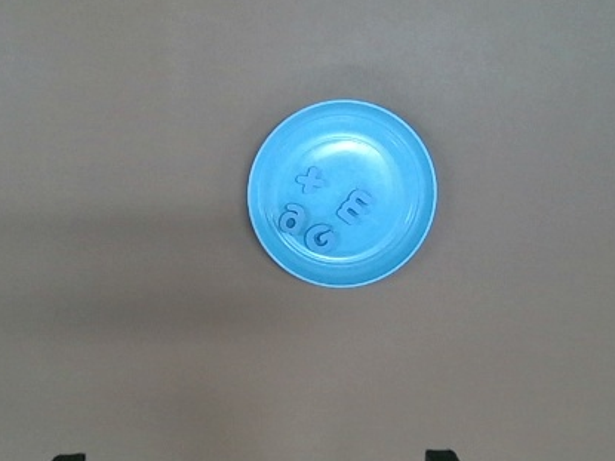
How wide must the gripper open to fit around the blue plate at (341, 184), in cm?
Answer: My estimate is 19.7 centimeters.
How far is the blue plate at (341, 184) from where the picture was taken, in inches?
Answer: It's 24.2 inches away.
